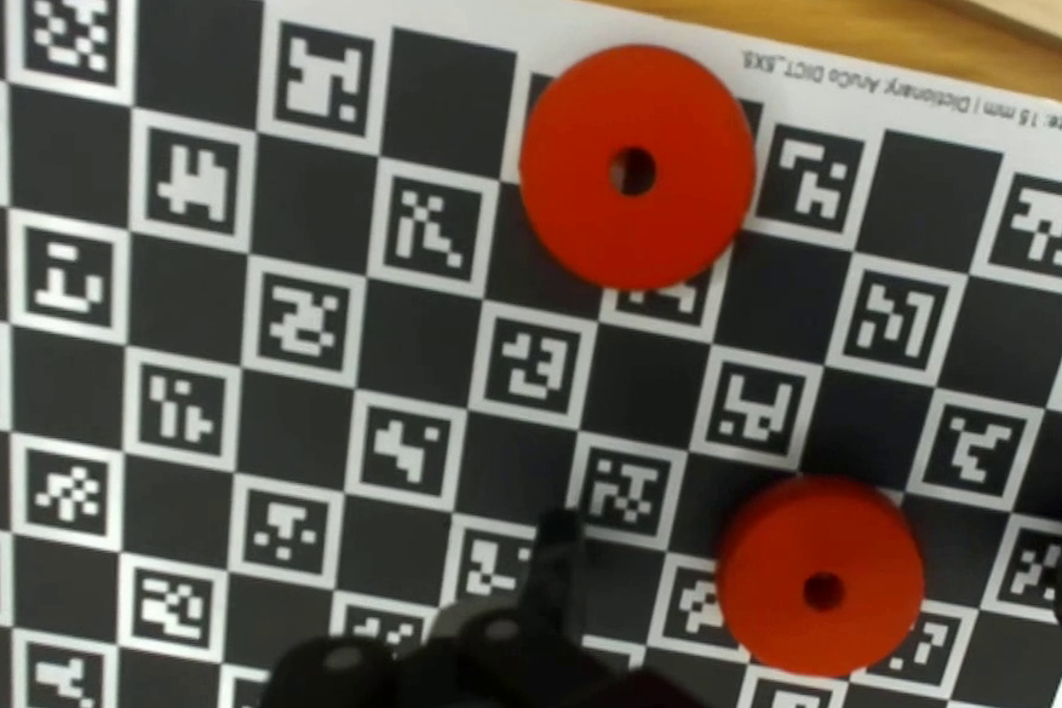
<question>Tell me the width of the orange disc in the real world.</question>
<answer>1.4in.</answer>
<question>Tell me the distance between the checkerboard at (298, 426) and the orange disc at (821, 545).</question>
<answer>3.7in.</answer>
